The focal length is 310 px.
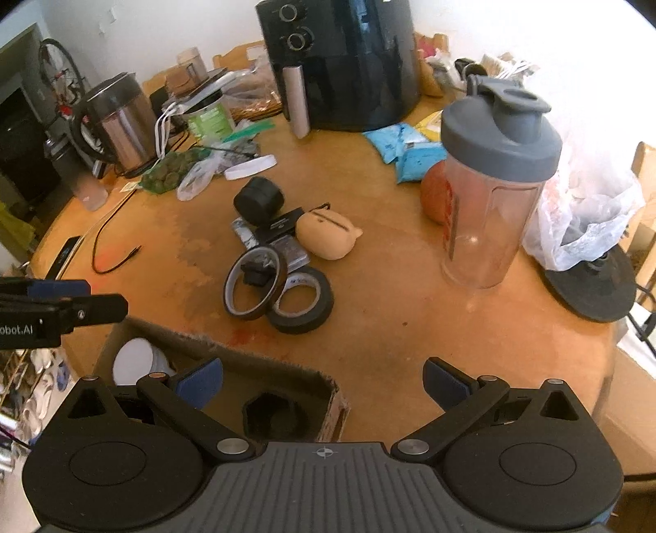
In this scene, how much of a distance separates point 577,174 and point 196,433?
0.491 meters

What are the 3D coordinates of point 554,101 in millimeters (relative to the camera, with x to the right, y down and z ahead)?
(288, -230, 250)

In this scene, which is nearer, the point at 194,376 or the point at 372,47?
the point at 194,376

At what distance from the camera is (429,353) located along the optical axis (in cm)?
26.6

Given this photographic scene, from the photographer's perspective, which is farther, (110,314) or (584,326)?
(584,326)

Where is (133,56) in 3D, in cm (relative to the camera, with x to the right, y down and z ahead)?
(-98.0, -117.5, 101.0)

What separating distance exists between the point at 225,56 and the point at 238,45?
6.2cm

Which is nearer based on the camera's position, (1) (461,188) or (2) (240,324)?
(1) (461,188)

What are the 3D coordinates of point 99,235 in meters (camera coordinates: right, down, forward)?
(-0.480, -0.107, 0.522)

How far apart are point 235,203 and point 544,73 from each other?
430mm

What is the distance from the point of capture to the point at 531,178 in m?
0.154

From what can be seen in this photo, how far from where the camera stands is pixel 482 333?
0.263m

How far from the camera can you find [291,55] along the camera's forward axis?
408mm

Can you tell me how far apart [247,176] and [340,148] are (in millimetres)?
166

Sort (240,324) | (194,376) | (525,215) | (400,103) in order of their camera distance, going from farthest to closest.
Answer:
(400,103)
(240,324)
(525,215)
(194,376)

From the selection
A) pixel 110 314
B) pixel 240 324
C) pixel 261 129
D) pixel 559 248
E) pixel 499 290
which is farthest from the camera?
pixel 261 129

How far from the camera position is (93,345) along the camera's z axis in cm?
35.3

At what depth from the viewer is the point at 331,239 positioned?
12.56 inches

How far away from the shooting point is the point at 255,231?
383mm

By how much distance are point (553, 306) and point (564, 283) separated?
0.027m

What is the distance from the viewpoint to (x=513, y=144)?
145mm

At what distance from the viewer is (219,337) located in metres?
0.321

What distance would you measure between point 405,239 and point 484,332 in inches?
5.58
